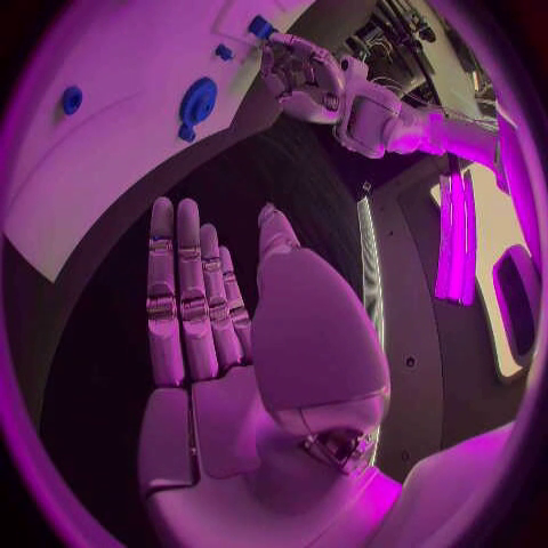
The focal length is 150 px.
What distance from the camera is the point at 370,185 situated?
2154 millimetres

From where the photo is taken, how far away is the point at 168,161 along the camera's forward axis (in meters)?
0.206

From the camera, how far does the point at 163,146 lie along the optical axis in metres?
0.161

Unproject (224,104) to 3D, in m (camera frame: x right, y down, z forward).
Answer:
(-0.083, -0.249, 0.209)

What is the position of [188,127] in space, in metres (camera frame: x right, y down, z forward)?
(-0.117, -0.170, 0.165)

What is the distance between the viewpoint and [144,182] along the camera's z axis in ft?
0.583

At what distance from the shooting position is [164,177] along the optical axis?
0.746ft

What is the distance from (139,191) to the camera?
0.180m

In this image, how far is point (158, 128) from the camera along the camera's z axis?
127 millimetres

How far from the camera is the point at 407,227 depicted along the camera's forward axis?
1.435 metres

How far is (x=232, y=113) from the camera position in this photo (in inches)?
10.18

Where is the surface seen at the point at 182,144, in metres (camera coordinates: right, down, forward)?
(-0.146, -0.173, 0.197)
